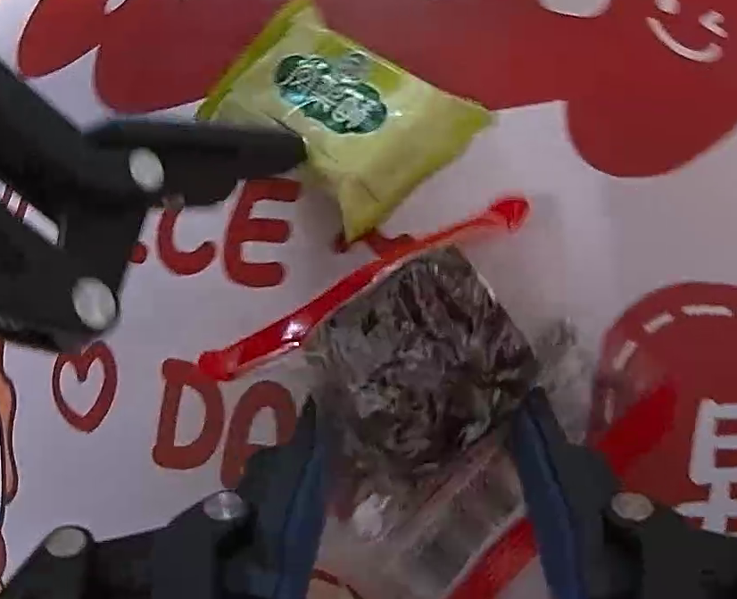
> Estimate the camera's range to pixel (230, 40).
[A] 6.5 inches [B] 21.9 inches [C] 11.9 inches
A
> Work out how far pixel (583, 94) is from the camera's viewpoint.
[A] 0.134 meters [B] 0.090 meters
A
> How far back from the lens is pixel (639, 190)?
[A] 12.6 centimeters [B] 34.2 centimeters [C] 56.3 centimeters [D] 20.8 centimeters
A
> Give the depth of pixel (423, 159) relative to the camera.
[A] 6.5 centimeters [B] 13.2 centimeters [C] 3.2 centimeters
B
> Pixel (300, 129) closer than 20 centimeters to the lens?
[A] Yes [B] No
A
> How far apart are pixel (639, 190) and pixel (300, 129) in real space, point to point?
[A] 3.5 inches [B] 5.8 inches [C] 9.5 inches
A
